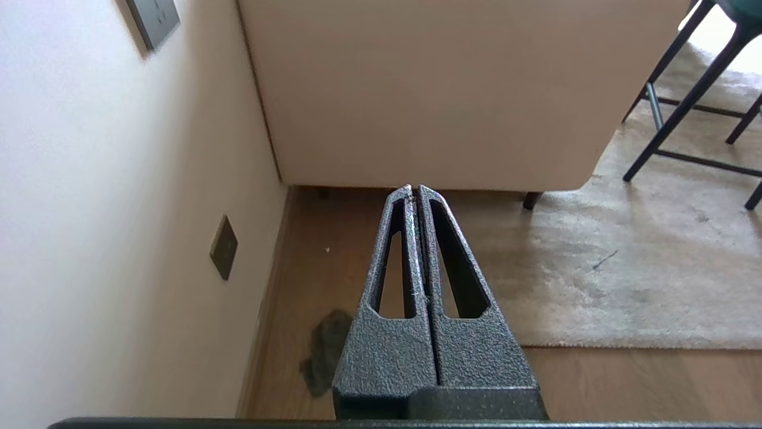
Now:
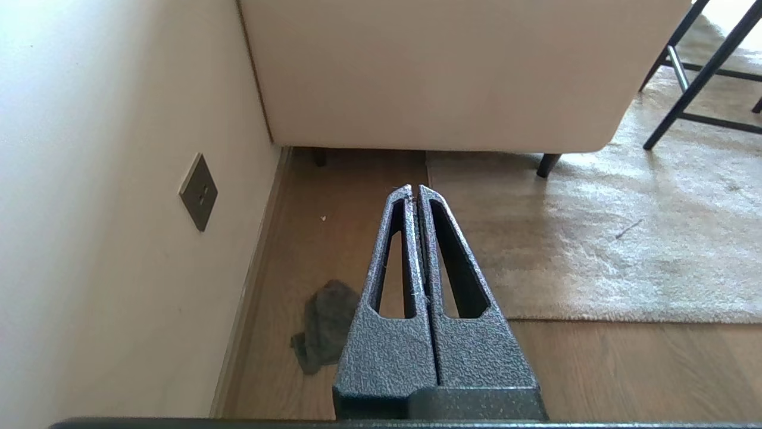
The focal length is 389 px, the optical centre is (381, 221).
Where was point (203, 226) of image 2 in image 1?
[227, 275]
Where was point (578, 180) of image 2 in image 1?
[561, 212]
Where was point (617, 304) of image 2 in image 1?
[590, 331]
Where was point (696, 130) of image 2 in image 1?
[672, 162]
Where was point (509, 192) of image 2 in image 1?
[497, 224]
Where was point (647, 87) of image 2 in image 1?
[630, 117]
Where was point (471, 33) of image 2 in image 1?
[459, 96]
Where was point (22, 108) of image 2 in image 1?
[113, 229]
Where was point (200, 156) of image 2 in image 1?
[225, 217]
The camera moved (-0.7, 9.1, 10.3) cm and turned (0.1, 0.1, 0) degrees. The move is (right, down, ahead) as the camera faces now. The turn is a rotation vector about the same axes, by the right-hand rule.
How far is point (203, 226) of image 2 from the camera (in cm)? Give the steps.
Same point in image 1: (227, 275)
Lens distortion: small
Corrected for the turn = (227, 275) rotated by (-0.1, -0.1, 0) degrees = (226, 276)
Shift in y = 276 − 226 = 50 px
Pixels from centre = 276 − 221 = 55 px
Depth = (focal length × move down − pixels from centre × move ahead) / shift = (389 × 9.1 − 55 × 10.3) / 50 = (3539.9 − 566.5) / 50 = 2973.4 / 50 = 59.5 cm
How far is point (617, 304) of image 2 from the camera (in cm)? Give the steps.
Same point in image 1: (590, 331)
Lens distortion: small
Corrected for the turn = (590, 331) rotated by (-0.1, -0.1, 0) degrees = (589, 332)
Shift in x = 589 − 617 = -28 px
Pixels from centre = 589 − 381 = 208 px
Depth = (focal length × move right − pixels from centre × move ahead) / shift = (389 × (-0.7) − 208 × 10.3) / (-28) = (-272.3 − 2142.4) / (-28) = -2414.7 / (-28) = 86.2 cm
